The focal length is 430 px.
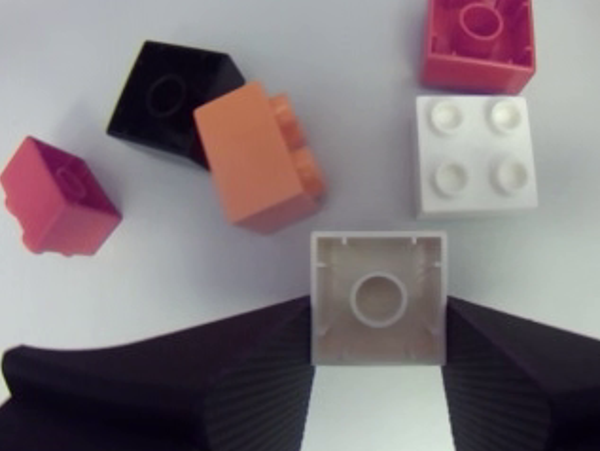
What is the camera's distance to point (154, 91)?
120mm

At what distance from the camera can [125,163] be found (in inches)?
5.61

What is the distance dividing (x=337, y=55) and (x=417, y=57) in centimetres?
2.6

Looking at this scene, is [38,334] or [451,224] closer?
[451,224]

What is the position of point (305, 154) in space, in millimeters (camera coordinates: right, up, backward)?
(1, 17, -103)

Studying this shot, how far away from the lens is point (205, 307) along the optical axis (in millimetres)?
132

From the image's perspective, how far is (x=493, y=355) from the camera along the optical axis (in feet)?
0.20

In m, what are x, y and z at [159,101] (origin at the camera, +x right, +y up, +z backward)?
(-0.043, 0.036, -0.121)

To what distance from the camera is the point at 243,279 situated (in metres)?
0.13

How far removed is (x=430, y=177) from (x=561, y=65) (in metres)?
0.07

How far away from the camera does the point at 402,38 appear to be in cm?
13.0

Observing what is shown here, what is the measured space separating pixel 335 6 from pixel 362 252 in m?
0.09

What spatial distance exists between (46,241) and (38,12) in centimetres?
12.9

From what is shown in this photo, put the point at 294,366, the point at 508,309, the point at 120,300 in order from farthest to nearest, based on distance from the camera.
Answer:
1. the point at 120,300
2. the point at 508,309
3. the point at 294,366

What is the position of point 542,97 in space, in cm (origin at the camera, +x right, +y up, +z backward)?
(7.8, 4.2, -12.0)

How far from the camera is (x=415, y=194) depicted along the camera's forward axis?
0.384 feet

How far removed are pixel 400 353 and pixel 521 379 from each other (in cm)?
4.7

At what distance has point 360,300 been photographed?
0.10 m

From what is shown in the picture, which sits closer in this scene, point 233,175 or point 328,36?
point 233,175

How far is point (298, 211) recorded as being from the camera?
0.12 m

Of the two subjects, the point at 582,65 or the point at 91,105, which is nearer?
the point at 582,65

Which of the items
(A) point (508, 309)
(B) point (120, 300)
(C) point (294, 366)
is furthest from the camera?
(B) point (120, 300)

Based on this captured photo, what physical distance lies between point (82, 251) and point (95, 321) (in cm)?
2.5
